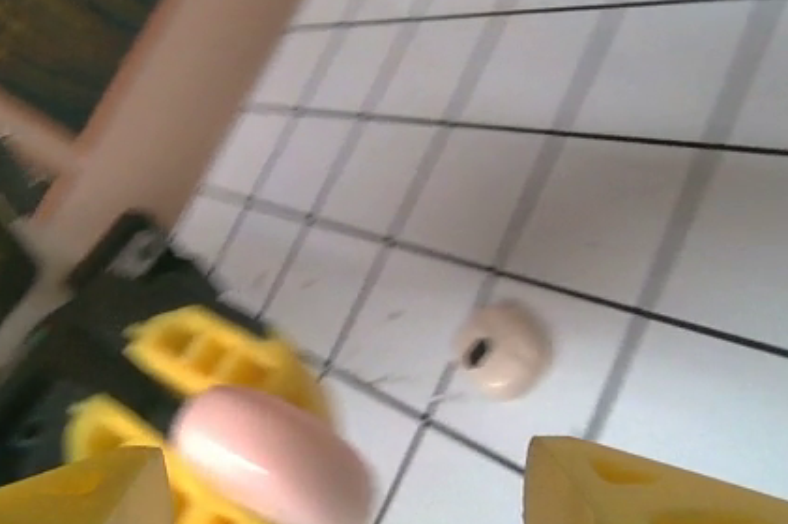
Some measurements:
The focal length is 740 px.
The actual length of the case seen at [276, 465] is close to 4.7 cm.
